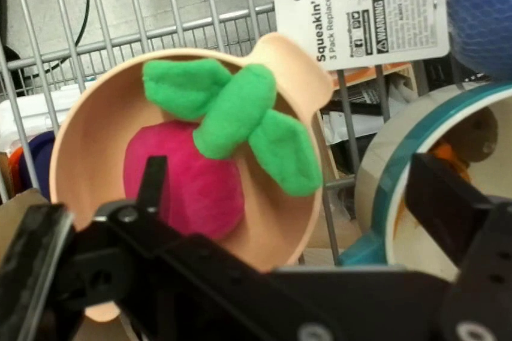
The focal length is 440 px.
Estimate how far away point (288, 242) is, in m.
0.199
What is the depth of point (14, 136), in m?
0.655
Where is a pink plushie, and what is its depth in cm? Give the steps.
Pixel: (202, 196)
Opposite edges: (130, 140), (243, 214)
Size in the image = √((243 - 130)² + (214 - 140)²) = 135 px
Real size ≈ 6.1 cm
Distance = focal length × real size / size in the image = 440 × 6.1 / 135 = 19.9 cm
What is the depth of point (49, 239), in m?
0.103
